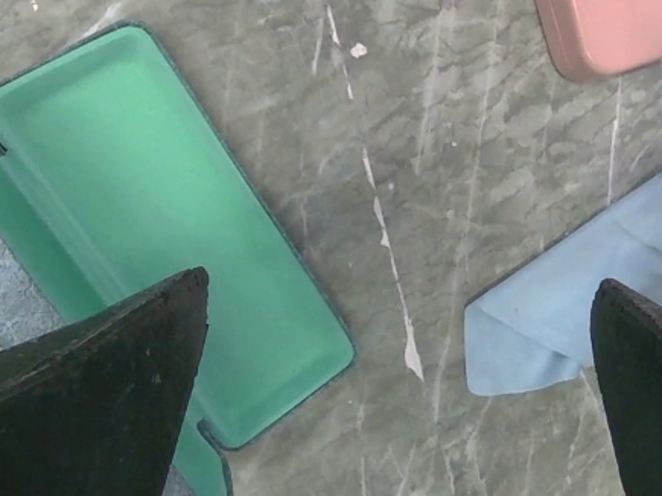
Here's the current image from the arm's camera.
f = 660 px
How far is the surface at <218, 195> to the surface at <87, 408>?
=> 16.7 cm
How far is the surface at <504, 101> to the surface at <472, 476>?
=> 18.1 cm
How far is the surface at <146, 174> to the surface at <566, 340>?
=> 21.1 cm
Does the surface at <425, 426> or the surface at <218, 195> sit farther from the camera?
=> the surface at <425, 426>
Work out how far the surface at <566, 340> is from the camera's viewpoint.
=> 32.1 cm
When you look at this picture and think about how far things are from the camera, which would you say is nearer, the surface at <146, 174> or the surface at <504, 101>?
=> the surface at <146, 174>
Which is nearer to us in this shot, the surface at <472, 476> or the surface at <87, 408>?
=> the surface at <87, 408>
